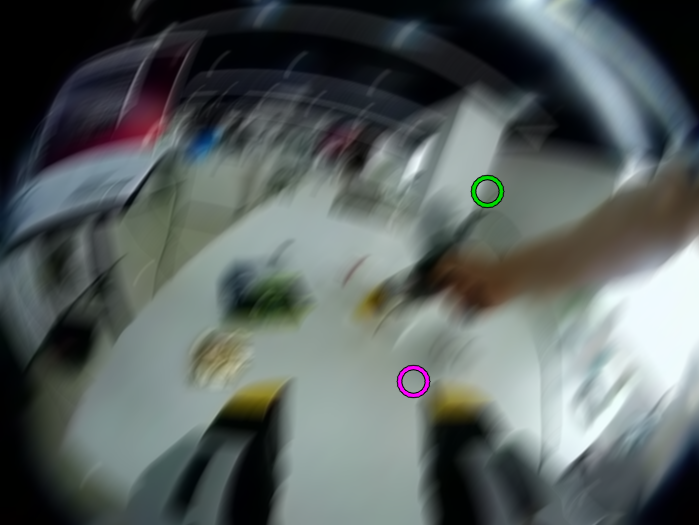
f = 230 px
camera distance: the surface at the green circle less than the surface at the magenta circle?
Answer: no
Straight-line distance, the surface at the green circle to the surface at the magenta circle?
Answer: approx. 380 centimetres
